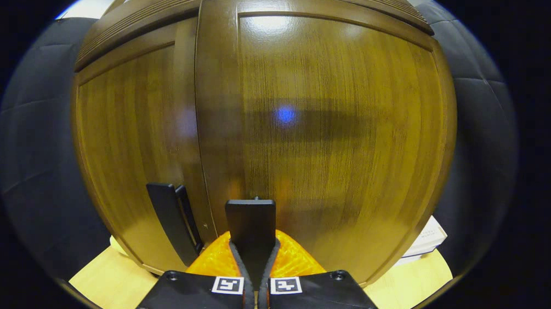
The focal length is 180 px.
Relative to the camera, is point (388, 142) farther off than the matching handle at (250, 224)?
Yes
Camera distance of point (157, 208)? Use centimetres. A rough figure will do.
13
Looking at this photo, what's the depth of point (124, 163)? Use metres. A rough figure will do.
0.15
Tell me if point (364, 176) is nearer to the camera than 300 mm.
Yes
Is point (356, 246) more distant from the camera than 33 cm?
No
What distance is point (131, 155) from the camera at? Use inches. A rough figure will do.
6
